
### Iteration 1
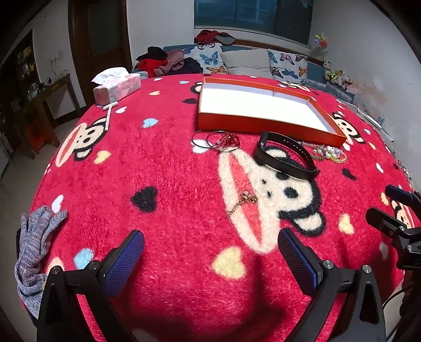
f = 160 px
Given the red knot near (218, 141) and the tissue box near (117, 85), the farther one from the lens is the tissue box.
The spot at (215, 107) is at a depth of 29.3 cm.
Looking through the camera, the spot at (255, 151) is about 22.1 cm away.

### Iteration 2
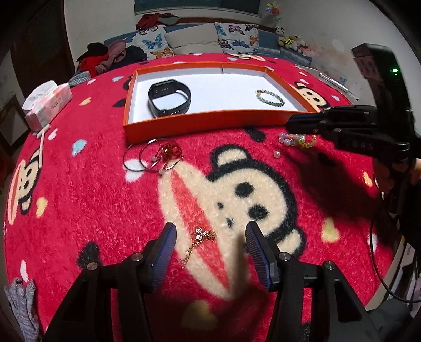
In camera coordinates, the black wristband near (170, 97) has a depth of 23.1 cm.
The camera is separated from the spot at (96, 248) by 11.6 cm.

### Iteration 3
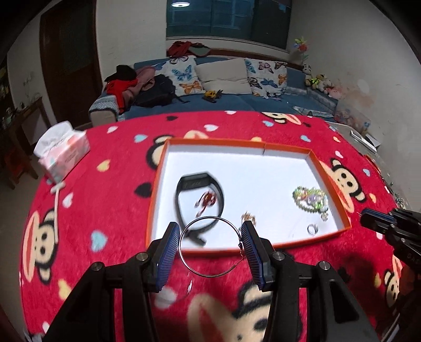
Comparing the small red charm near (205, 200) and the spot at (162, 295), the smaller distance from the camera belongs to the spot at (162, 295).

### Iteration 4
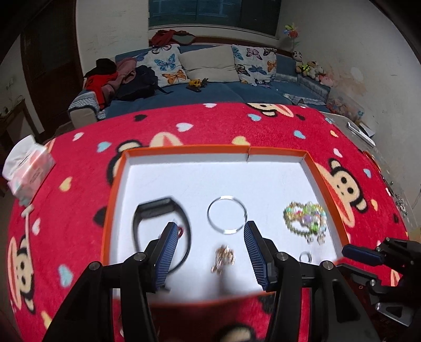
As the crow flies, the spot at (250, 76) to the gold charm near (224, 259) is 181.1 cm.
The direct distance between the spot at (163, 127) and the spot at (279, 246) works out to 28.4 cm.
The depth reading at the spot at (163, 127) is 29.5 cm.
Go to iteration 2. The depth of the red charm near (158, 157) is 17.0 cm.
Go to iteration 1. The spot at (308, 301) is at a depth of 10.2 cm.
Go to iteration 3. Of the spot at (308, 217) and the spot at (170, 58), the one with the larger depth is the spot at (170, 58).
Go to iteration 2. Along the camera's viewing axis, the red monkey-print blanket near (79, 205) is 13.4 cm out.
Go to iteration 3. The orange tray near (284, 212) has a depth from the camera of 22.8 cm.
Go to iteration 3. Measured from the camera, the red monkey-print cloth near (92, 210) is 20.7 cm away.
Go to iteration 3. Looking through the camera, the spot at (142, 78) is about 111.7 cm away.
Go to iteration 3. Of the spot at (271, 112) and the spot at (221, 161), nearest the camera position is the spot at (221, 161).
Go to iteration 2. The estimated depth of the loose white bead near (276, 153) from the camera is 18.2 cm.
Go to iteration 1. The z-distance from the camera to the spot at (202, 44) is 129.6 cm.
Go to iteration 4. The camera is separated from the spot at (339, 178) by 25.7 cm.
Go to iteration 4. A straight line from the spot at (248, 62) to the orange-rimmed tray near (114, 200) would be 185.4 cm long.
